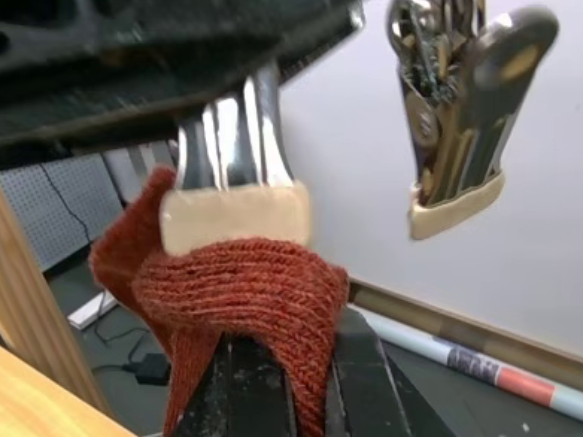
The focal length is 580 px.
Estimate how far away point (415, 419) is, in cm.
6.5
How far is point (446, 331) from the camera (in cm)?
115.3
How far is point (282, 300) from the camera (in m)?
0.074
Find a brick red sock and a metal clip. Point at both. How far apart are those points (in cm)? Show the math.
Brick red sock: pixel (272, 291), depth ≈ 7.5 cm
Metal clip: pixel (464, 78), depth ≈ 9.9 cm
Gap in the image plane ≈ 4.9 cm
Depth gap = 9.9 - 7.5 = 2.4 cm
Distance = sqrt(gap in the image plane^2 + depth gap^2) = sqrt(4.9^2 + 2.4^2) = 5.5 cm
